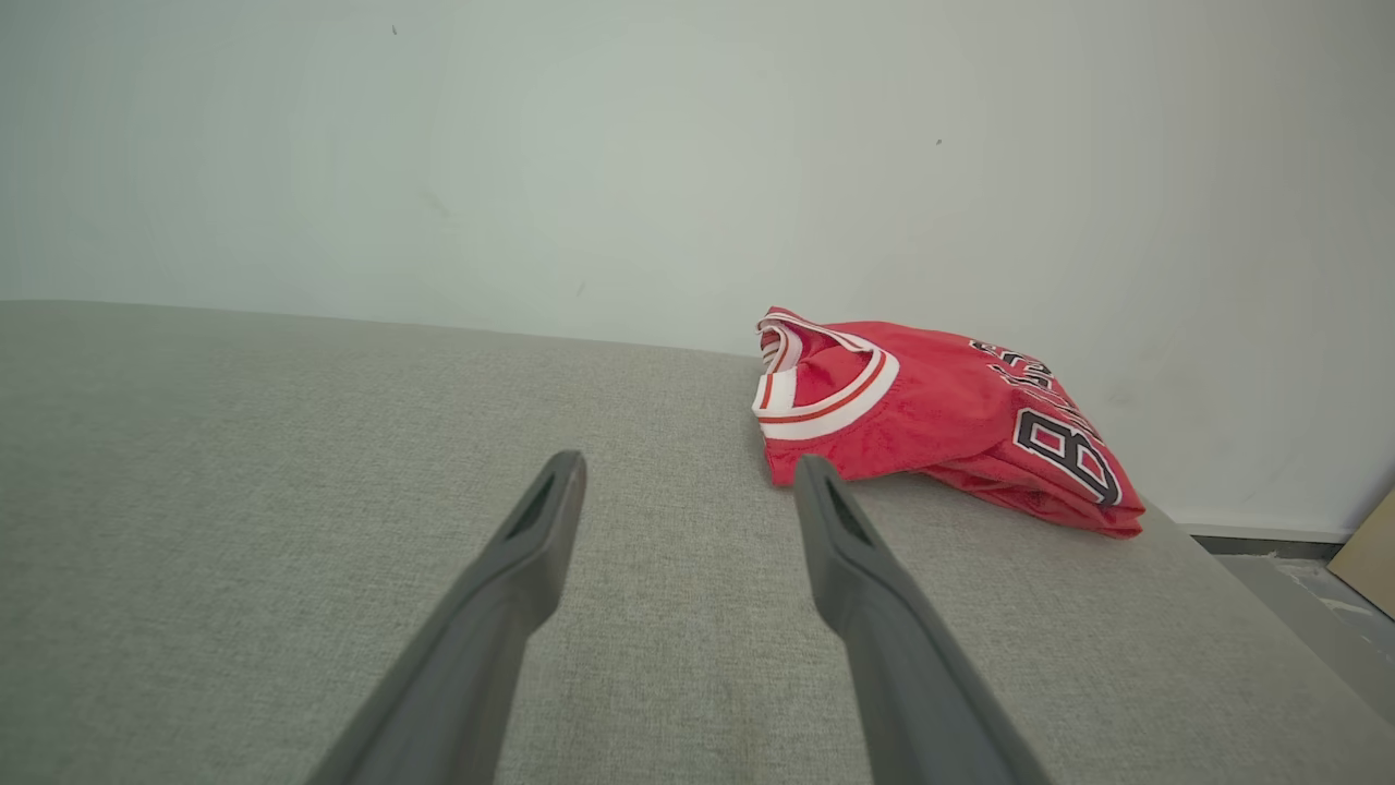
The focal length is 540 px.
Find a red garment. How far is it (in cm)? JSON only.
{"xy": [884, 396], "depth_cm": 28.6}
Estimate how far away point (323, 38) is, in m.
0.507
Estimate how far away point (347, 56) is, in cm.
51.5
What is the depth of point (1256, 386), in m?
0.694
